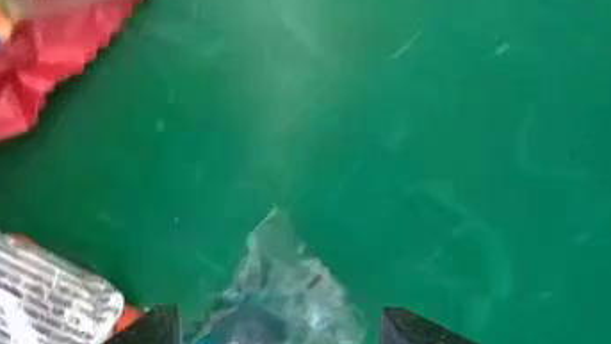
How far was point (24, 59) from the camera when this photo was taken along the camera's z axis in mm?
114

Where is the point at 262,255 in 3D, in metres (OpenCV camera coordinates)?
(-0.011, 0.021, 0.142)

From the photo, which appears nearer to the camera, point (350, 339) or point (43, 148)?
point (43, 148)

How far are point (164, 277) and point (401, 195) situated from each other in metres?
0.062

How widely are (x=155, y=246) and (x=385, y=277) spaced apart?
59mm

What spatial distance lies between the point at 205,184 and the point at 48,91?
0.040 m

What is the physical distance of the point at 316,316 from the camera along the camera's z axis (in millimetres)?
147

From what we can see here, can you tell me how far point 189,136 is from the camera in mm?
133

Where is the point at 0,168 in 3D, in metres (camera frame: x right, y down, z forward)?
(-0.069, -0.001, 0.124)

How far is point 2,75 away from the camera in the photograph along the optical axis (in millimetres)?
113

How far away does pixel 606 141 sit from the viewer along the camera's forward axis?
15.9 centimetres

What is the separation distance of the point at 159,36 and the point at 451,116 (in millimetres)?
72

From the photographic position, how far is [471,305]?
0.515 ft

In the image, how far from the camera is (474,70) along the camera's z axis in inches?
5.83

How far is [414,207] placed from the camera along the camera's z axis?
149 mm

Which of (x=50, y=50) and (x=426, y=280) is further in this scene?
(x=426, y=280)

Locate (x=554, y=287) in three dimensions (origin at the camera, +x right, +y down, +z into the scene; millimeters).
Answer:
(66, 31, 162)

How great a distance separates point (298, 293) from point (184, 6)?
0.073 m

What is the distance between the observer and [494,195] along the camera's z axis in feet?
0.505
